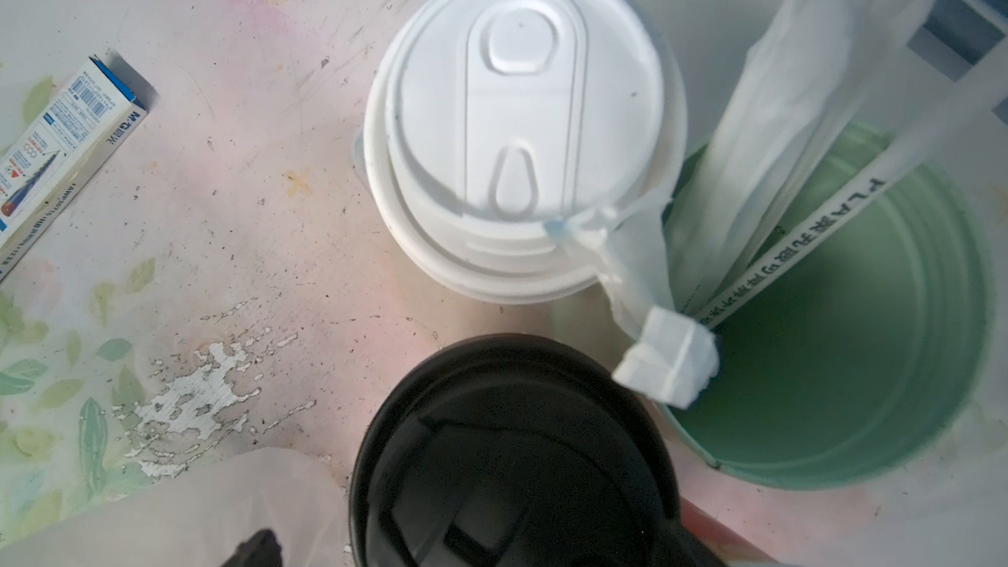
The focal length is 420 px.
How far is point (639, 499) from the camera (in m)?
0.097
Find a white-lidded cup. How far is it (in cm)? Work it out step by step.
Location: (526, 117)
Endpoints: (398, 33), (615, 208)
Size in the image = sqrt((615 - 398)**2 + (208 - 33)**2) = 279 px
True size ~ 7.3 cm
Depth = focal length * true size / size in the image = 420 * 7.3 / 279 = 11.0 cm
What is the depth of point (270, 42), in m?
0.311
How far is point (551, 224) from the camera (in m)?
0.101
